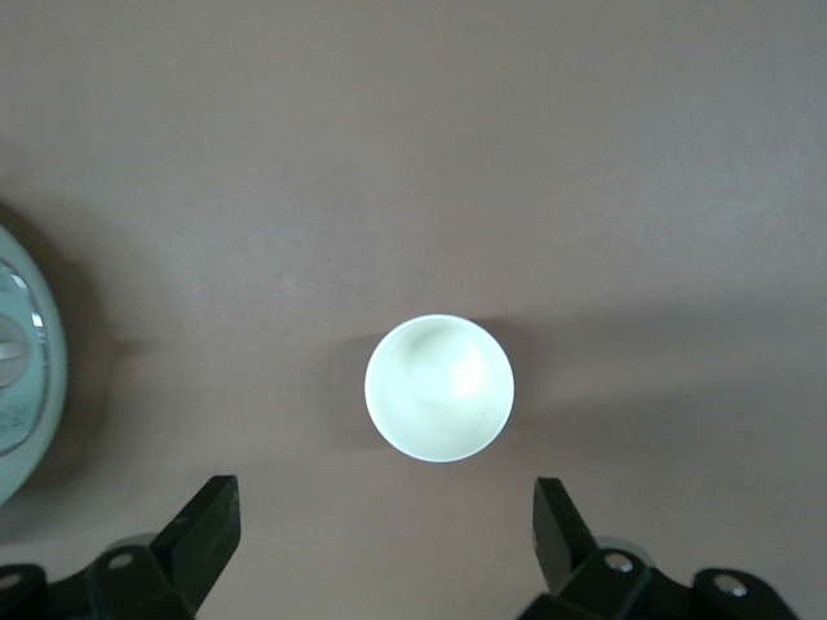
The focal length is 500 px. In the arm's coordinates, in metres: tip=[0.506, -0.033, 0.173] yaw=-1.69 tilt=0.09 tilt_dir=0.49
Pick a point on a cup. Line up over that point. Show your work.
Cup: pixel (439, 388)
Going straight down, the gripper lands at: (416, 405)
Offset right in the image ≈ 0.016 m
Offset up in the image ≈ 0.011 m
Image right, in the arm's axes = (cos(yaw), sin(yaw)) = (cos(-1.69), sin(-1.69)) = (-0.119, -0.993)
Image up, in the arm's axes = (-sin(yaw), cos(yaw)) = (0.993, -0.119)
Move = offset right × image right + offset up × image up = 0.016 × (-0.119, -0.993) + 0.011 × (0.993, -0.119) = (0.009, -0.017) m
Goal = tip + move = (0.506, -0.033) + (0.009, -0.017) = (0.515, -0.050) m
Length of the move = √(0.009² + (-0.017)²) = 0.019 m
Lined up already (within 0.02 m)? 0.019 < 0.02, so yes
